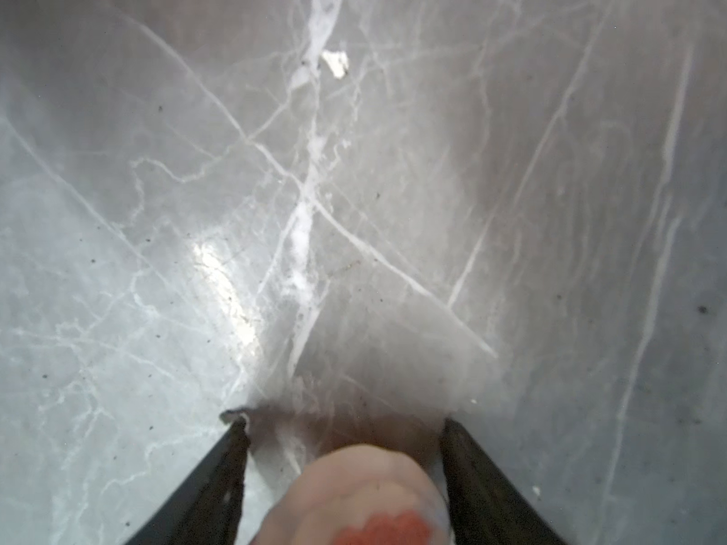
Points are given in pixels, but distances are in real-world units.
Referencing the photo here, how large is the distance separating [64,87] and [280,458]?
0.123 meters

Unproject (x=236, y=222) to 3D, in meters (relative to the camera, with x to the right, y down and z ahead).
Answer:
(-0.038, -0.014, 0.088)

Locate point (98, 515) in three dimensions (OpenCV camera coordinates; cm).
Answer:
(-9.4, 8.0, 10.4)

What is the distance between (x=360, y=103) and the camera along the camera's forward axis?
0.083 m

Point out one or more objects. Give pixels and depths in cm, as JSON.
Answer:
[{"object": "pink-white plastic figurine", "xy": [358, 491], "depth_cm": 7.3}, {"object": "grey marble floor", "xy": [108, 237], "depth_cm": 8.8}]

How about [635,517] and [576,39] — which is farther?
[635,517]

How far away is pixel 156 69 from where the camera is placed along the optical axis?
0.262 feet

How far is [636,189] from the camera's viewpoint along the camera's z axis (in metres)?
0.089

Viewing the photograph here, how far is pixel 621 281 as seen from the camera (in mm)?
93

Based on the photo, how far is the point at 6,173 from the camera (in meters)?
0.084

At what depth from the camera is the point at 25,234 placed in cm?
8.7

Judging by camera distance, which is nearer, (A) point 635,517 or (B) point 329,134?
(B) point 329,134

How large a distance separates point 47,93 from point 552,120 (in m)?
0.142

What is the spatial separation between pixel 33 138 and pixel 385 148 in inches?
4.03

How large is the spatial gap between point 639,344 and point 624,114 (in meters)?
0.062

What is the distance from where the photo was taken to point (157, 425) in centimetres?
9.8

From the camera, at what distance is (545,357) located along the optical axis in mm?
97
